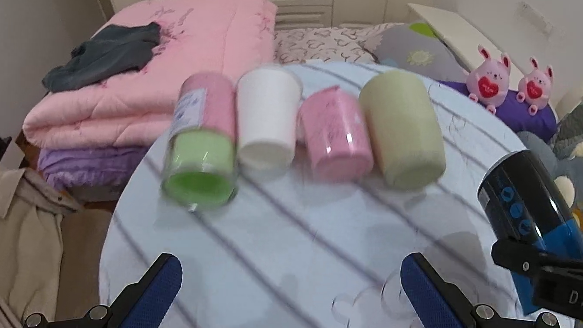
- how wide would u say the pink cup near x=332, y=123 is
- 54 millimeters
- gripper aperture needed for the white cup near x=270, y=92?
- 54 millimeters
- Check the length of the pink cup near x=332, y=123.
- 86 millimeters
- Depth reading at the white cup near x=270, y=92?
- 241 millimeters
